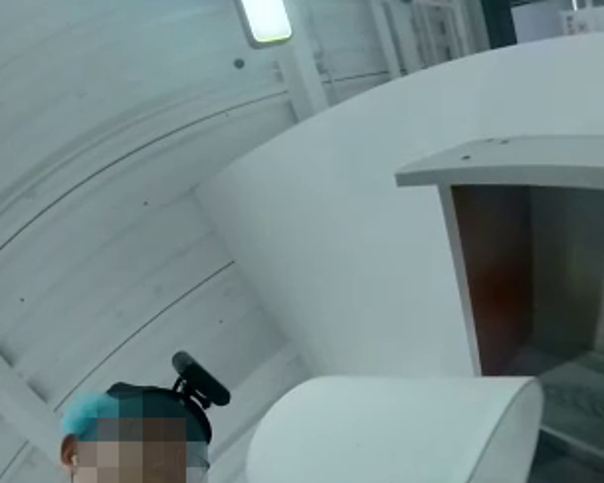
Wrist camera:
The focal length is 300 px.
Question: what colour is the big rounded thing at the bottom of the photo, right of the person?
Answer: it's white.

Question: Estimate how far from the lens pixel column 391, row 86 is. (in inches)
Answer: 14.1 inches

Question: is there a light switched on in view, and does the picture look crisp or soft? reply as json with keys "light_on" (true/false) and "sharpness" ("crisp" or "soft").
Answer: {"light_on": true, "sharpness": "soft"}

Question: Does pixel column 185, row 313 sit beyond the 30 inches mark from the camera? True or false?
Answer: True

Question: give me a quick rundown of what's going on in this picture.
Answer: it's a tilted indoor view with pale plank-like panelling, a lit lamp at the top and a large white curved surface. a person with a blurred-out face and a dark device on their head is at the bottom left. on the right there's a white-edged boxy thing with a dark, brownish inside, and a white rounded object sits below it.

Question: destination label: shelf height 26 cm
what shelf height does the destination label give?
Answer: the label gives a shelf height of 26 cm.

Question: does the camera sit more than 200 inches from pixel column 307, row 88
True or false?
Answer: False

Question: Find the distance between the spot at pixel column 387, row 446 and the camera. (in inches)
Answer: 3.9 inches

